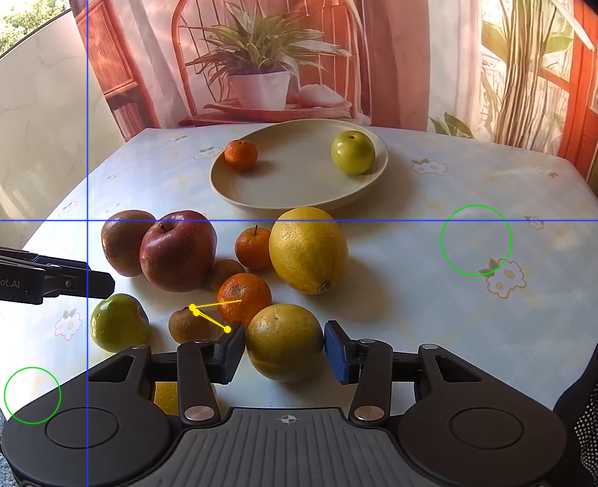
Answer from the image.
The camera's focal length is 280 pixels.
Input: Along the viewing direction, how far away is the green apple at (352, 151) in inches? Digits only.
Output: 10.9
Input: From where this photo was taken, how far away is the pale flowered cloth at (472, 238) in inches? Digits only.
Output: 8.9
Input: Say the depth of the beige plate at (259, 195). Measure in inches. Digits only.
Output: 11.8
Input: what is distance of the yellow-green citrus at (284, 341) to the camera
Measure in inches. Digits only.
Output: 4.9
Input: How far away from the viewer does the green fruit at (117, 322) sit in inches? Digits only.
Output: 6.7
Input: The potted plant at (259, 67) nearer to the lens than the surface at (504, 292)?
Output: no
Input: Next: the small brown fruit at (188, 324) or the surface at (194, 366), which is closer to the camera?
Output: surface at (194, 366)
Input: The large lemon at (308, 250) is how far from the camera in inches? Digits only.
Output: 7.0
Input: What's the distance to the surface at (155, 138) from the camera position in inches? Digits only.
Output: 20.3
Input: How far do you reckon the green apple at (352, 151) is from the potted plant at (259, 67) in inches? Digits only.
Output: 14.0
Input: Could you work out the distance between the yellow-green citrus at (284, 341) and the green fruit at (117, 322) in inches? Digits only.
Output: 5.1
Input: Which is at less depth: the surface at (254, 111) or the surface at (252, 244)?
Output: surface at (252, 244)
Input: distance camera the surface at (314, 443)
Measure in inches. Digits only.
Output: 1.9
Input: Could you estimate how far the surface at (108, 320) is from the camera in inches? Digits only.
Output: 6.6
